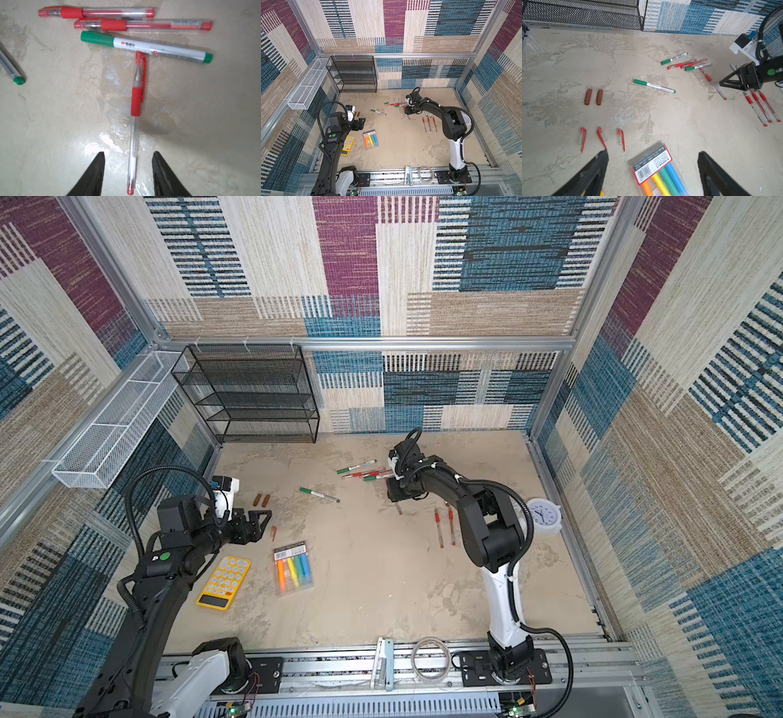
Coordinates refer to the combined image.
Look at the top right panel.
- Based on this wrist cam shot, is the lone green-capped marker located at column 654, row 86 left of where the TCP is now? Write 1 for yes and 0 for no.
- 0
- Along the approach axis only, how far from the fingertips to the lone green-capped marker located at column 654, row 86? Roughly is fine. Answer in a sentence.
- The lone green-capped marker located at column 654, row 86 lies ahead of the gripper tips, along the gripper axis, by 0.27 meters.
